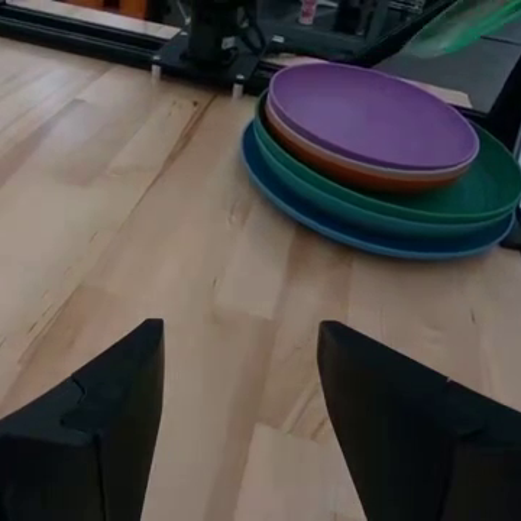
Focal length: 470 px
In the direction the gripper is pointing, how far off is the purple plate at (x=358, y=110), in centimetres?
36.5 centimetres
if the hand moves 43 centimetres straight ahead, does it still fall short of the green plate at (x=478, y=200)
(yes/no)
no
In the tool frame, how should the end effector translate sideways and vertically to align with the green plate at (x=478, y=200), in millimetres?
229 millimetres to the right, 31 millimetres down
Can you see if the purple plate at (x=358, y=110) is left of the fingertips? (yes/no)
no
